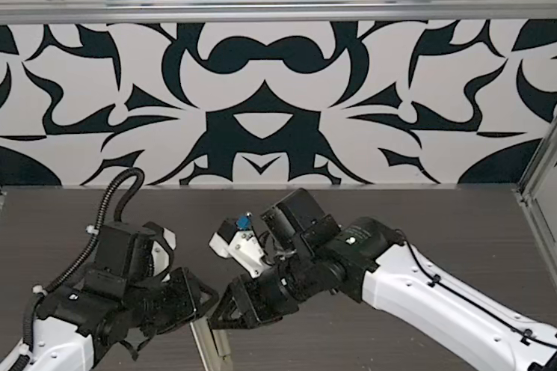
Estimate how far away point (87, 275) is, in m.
0.64
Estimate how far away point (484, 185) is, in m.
1.27
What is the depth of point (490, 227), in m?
1.21
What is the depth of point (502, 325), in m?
0.51
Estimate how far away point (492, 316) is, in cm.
51.6
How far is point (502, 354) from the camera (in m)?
0.49
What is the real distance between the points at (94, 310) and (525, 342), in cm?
41.0
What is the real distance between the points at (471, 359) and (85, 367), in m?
0.37
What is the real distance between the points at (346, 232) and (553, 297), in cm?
66.3
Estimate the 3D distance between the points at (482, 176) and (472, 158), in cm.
4.9
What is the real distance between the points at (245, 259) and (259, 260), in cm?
1.8
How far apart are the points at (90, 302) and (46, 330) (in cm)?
5.4
